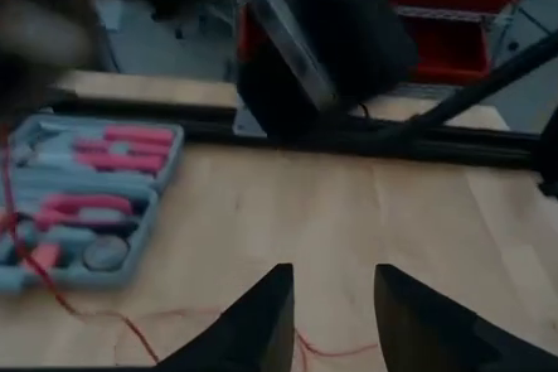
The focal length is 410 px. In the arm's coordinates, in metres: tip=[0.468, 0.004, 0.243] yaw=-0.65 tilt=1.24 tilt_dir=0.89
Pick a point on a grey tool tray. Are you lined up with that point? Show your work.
Grey tool tray: pixel (1, 278)
Going straight down, the gripper lands: below the image
Error right in the image ≈ -0.253 m
Error up in the image ≈ 0.162 m
Image right, in the arm's axes = (cos(yaw), sin(yaw)) = (cos(-0.65), sin(-0.65)) = (0.796, -0.605)
Image up, in the arm's axes = (-sin(yaw), cos(yaw)) = (0.605, 0.796)
Move = error right · image right + error up · image up = -0.253 · (0.796, -0.605) + 0.162 · (0.605, 0.796) = (-0.103, 0.282) m
New position = tip + move = (0.468, 0.004) + (-0.103, 0.282) = (0.365, 0.286) m
Distance to move = √((-0.103)² + 0.282²) = 0.300 m
Lined up (within 0.02 m)? 0.300 ≥ 0.02, so no
